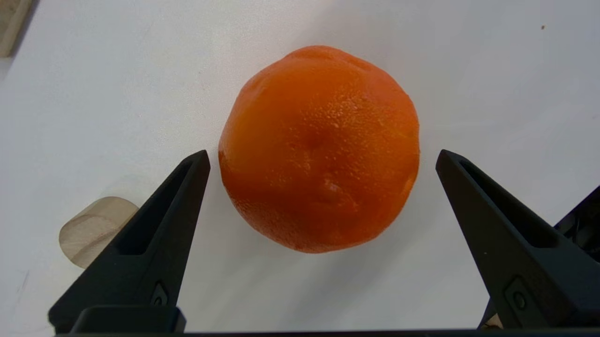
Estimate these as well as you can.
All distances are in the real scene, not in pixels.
distance from the spot at pixel x=333, y=182 to the spot at pixel x=320, y=17 is roughly 9 cm
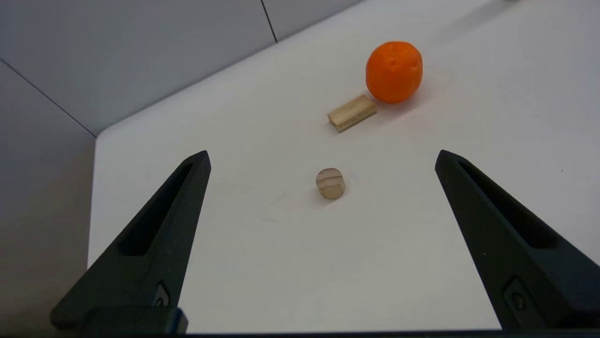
distance from the spot at pixel x=37, y=257 to the spot at pixel x=159, y=247 is roughly 92 cm
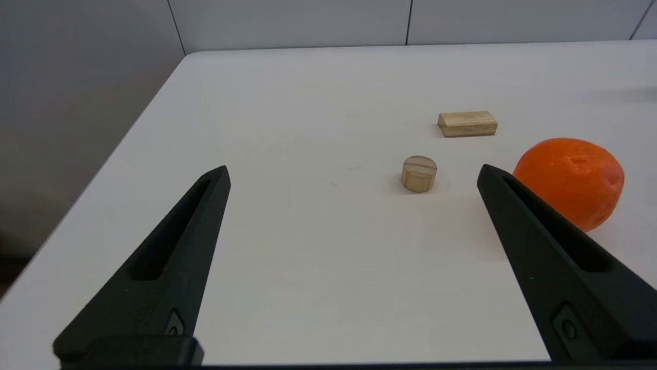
distance from the spot at pixel x=554, y=66 to the spot at pixel x=53, y=147 is roughly 99 cm
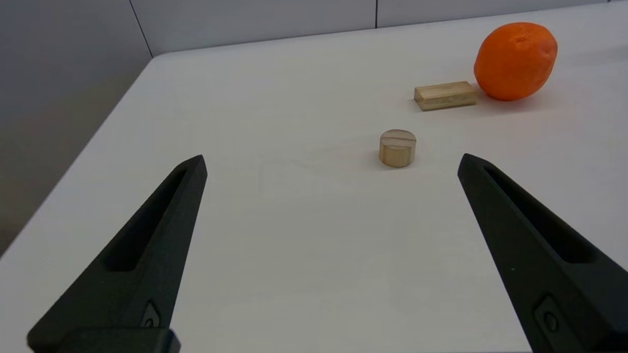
distance from the spot at pixel x=146, y=176 to the spot at pixel x=13, y=192 is roughly 69 cm
